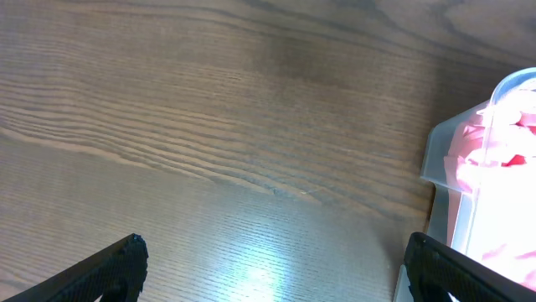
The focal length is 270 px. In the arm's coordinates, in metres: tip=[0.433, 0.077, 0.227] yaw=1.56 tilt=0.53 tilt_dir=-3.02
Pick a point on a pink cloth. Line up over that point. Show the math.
Pink cloth: pixel (503, 179)
Going straight down, the gripper lands at: (283, 192)
Offset right in the image ≈ 0.180 m
Offset up in the image ≈ 0.021 m
Image right, in the arm's axes = (cos(yaw), sin(yaw)) = (cos(1.56), sin(1.56)) = (0.011, 1.000)
Image up, in the arm's axes = (-sin(yaw), cos(yaw)) = (-1.000, 0.011)
Move = offset right × image right + offset up × image up = 0.180 × (0.011, 1.000) + 0.021 × (-1.000, 0.011) = (-0.019, 0.180) m
New position = tip + move = (0.433, 0.077) + (-0.019, 0.180) = (0.414, 0.257) m
Distance to move = √((-0.019)² + 0.180²) = 0.181 m
Lined up before moving (within 0.02 m)? 0.181 ≥ 0.02, so no
